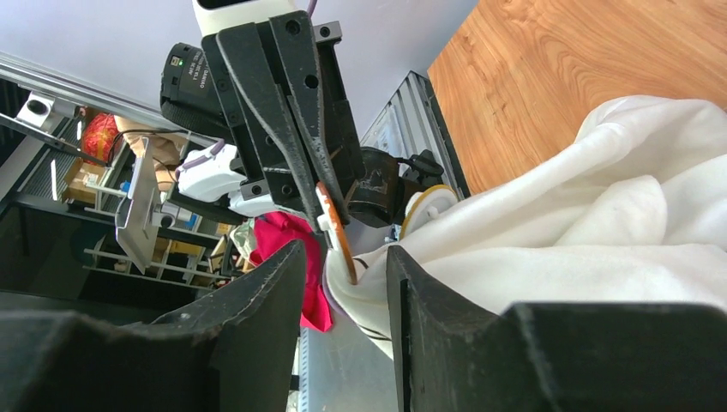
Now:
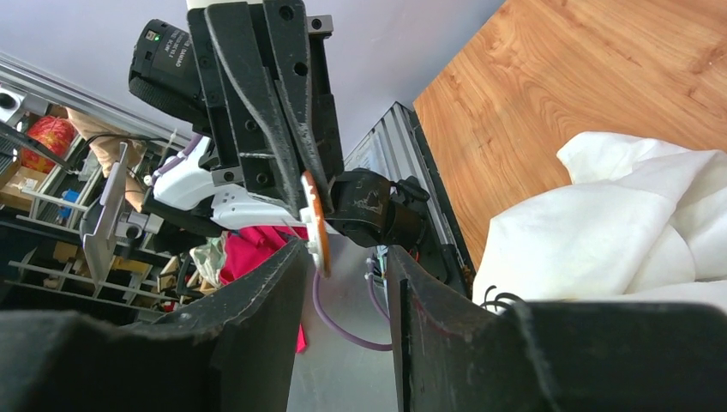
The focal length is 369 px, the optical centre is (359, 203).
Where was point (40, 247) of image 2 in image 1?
[108, 235]
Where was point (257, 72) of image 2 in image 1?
moved
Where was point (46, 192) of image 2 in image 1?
[107, 185]
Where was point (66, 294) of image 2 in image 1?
[134, 277]
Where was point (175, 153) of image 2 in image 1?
[198, 147]
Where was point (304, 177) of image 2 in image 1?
moved
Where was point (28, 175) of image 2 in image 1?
[90, 170]
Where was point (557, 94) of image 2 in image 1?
[576, 48]
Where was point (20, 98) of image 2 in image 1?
[49, 103]
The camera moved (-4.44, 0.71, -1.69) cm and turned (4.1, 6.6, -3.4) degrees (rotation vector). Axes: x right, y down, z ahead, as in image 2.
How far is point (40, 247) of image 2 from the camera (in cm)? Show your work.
In image 1: (108, 235)
Lens distortion: small
With the camera's turn undone = (108, 235) rotated by (-4.1, -6.6, 3.4) degrees = (35, 248)
Shift in x = 35 - 40 = -5 px, too small to triangulate
Depth ≈ 381.6 cm
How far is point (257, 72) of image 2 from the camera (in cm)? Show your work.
In image 1: it moved, so can't triangulate
Depth ≈ 17.9 cm
